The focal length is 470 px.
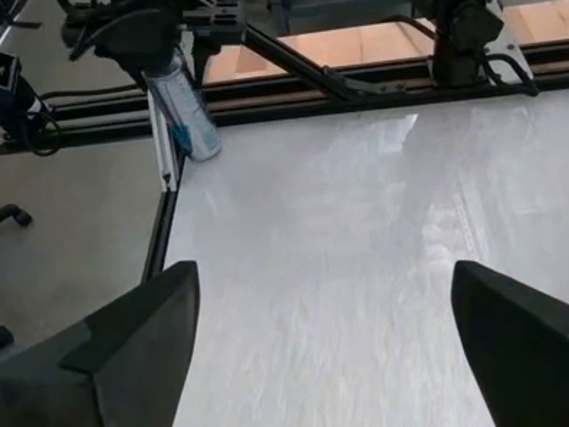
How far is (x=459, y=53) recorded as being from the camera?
1.787 feet

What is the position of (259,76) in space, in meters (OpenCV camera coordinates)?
(-0.036, -0.194, 0.660)

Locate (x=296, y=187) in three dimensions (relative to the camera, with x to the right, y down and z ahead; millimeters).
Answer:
(15, -31, 560)

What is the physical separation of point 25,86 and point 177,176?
24.1 centimetres

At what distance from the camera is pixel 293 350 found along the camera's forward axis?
442 mm

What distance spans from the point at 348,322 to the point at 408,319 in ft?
0.186

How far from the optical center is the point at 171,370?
0.087 m

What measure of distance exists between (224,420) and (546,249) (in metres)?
0.348

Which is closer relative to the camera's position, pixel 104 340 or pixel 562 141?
pixel 104 340

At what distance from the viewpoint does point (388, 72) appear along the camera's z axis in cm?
63.1

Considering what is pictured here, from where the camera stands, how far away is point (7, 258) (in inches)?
64.04

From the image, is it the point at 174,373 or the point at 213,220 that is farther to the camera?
the point at 213,220

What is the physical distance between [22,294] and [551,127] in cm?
157.5

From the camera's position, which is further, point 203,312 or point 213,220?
point 213,220

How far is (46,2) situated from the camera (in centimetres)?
263.7

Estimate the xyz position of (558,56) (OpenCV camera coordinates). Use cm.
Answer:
(35.7, -20.4, 60.1)

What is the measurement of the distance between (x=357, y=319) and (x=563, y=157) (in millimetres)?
302

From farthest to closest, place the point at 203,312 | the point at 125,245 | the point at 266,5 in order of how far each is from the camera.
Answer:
the point at 266,5 > the point at 125,245 > the point at 203,312

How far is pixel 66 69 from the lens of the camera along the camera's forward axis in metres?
2.222

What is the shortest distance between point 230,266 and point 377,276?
0.158 meters

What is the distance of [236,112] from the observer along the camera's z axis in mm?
631

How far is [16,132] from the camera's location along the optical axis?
0.634 metres

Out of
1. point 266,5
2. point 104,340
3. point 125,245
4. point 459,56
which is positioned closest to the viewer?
point 104,340
